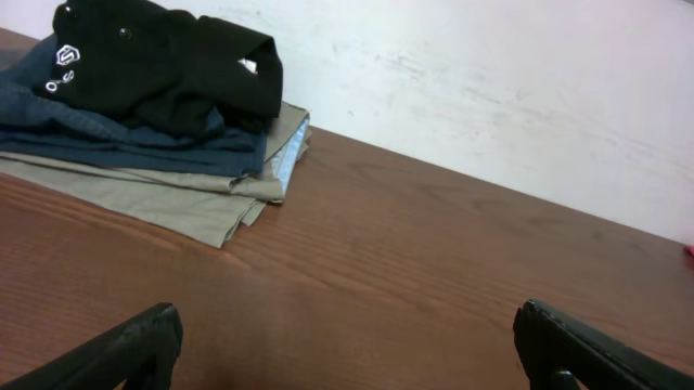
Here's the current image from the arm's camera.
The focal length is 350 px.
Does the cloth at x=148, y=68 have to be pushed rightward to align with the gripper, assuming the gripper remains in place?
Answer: yes
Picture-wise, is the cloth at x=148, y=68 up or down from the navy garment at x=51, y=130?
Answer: up
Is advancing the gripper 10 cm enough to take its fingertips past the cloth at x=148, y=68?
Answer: no
